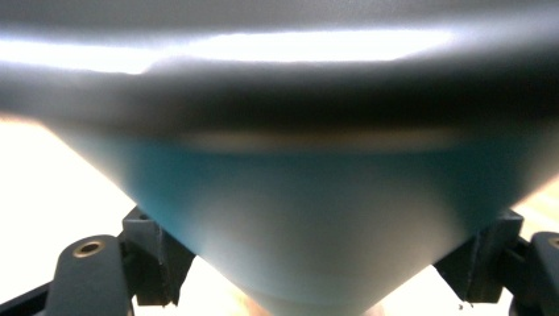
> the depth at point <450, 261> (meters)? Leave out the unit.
0.08
